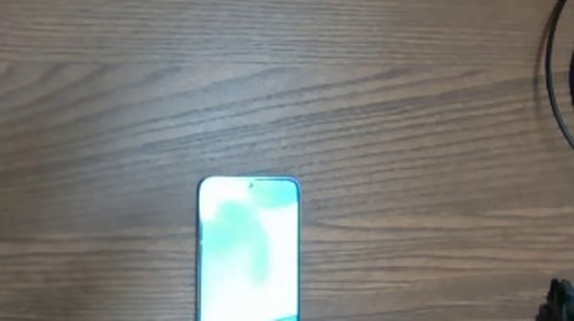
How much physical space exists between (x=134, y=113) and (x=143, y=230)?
8.5 cm

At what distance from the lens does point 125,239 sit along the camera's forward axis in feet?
1.390

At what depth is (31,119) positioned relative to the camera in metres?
0.409

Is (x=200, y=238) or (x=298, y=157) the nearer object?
(x=200, y=238)

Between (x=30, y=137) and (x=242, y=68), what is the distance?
16.1 centimetres

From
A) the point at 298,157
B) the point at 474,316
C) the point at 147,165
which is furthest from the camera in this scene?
the point at 474,316

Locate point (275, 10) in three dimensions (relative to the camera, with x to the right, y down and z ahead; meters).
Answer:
(-0.010, -0.119, 0.461)

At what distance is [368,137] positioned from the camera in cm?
47.9

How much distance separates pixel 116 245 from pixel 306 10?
23.1cm

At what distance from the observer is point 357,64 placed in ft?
1.571

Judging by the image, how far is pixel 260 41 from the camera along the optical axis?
17.99 inches

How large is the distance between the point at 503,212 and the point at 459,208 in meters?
0.041

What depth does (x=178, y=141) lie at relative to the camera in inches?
17.18

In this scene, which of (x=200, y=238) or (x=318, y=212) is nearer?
(x=200, y=238)

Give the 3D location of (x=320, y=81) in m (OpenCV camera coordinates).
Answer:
(0.026, -0.063, 0.469)

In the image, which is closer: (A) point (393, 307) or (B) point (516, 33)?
(A) point (393, 307)

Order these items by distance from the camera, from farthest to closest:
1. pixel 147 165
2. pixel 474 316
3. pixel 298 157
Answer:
pixel 474 316 → pixel 298 157 → pixel 147 165

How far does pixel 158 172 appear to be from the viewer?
1.416 feet

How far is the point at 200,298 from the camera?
0.432 m

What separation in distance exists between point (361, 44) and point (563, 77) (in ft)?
0.637

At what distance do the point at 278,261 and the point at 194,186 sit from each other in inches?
3.27

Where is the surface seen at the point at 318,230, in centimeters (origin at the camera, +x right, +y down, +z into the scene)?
(2.4, 5.3, 46.4)

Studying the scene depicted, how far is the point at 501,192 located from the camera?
0.510m
